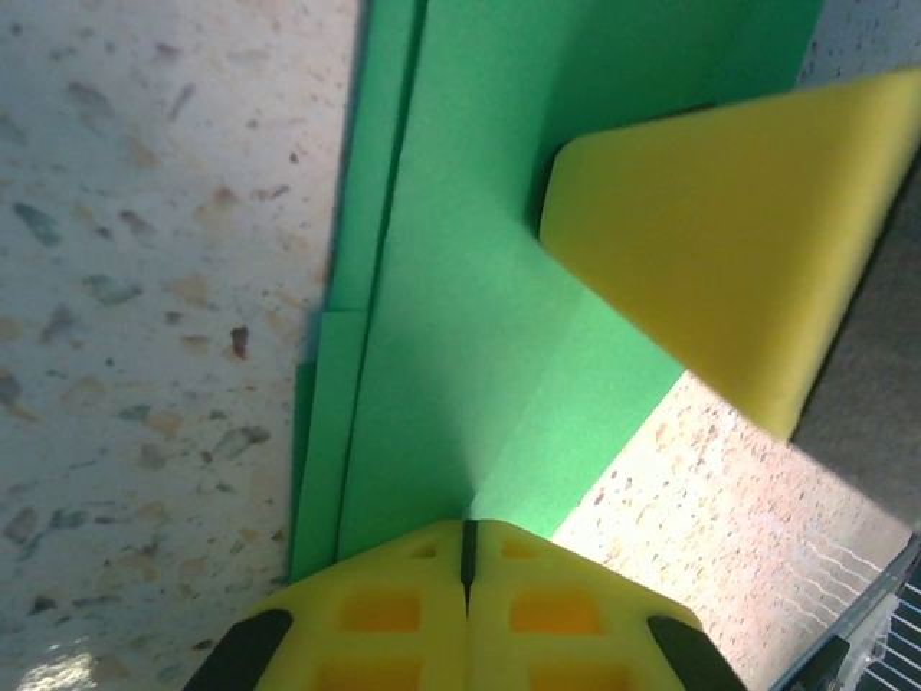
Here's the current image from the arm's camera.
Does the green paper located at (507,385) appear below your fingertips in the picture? No
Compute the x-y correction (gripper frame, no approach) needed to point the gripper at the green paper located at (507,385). 0.2 inches to the right / 1.1 inches up
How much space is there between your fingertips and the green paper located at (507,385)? Around 1.2 inches
